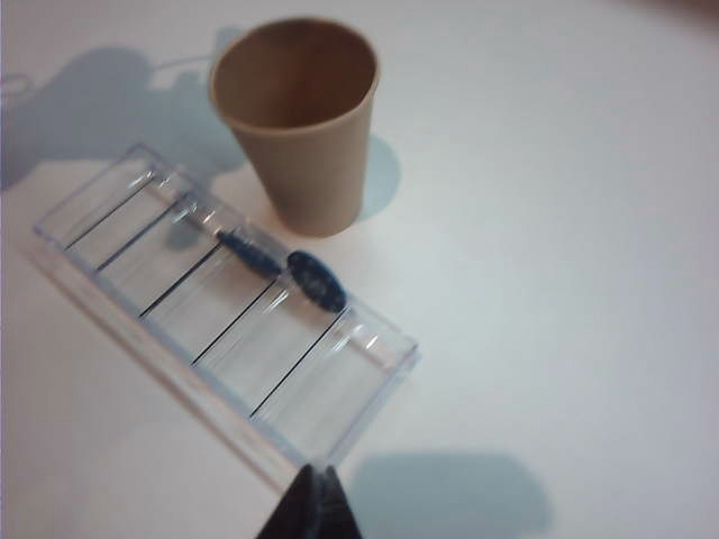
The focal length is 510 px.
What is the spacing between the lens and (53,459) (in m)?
0.242

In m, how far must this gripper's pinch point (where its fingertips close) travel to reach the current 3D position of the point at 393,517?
0.147

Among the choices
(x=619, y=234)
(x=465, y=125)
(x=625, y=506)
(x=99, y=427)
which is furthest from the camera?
(x=465, y=125)

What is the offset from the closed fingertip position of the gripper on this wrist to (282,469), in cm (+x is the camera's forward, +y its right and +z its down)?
(13.9, -2.9, 5.5)

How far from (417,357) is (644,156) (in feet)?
0.620

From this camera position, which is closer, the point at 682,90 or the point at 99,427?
the point at 99,427

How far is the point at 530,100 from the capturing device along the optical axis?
0.337m

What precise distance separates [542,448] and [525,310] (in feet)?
0.225

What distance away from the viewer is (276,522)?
3.18 inches

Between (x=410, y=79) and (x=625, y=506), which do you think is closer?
(x=625, y=506)

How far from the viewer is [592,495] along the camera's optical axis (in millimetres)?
223

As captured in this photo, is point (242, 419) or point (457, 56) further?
point (457, 56)

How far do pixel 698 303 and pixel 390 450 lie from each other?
0.573 feet

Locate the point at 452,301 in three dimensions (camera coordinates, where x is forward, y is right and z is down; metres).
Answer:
(0.271, 0.046, 0.018)

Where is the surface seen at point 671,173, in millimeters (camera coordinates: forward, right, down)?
(303, 180, -56)

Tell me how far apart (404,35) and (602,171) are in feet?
0.565

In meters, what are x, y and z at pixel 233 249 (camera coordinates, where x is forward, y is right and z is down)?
(0.287, -0.075, -0.010)

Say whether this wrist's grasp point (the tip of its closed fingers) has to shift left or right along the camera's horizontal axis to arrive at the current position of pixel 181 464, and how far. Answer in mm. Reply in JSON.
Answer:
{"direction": "left", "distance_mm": 77}

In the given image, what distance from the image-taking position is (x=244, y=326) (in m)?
0.269

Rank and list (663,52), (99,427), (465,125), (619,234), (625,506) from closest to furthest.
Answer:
(625,506) < (99,427) < (619,234) < (465,125) < (663,52)

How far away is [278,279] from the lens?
0.281m

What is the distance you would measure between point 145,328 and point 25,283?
8.1 centimetres

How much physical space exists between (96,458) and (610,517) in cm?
23.3

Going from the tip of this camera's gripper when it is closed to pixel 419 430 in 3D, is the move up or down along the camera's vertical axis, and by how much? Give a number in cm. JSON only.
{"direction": "down", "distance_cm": 3.9}

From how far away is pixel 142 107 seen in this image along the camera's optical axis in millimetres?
351

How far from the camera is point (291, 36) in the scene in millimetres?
252

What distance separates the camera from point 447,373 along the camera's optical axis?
0.827ft
